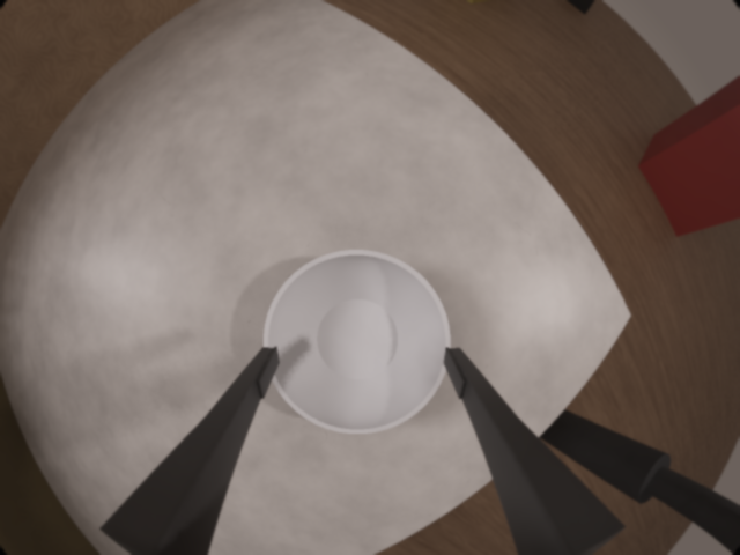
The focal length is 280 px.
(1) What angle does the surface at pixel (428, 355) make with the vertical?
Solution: 38 degrees.
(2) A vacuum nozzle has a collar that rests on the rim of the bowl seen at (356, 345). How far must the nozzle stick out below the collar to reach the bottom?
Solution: 0.036 meters.
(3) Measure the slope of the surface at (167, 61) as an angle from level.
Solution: 0 degrees.
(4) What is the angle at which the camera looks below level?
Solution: 84 degrees.
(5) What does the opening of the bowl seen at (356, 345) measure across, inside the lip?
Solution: 0.124 meters.
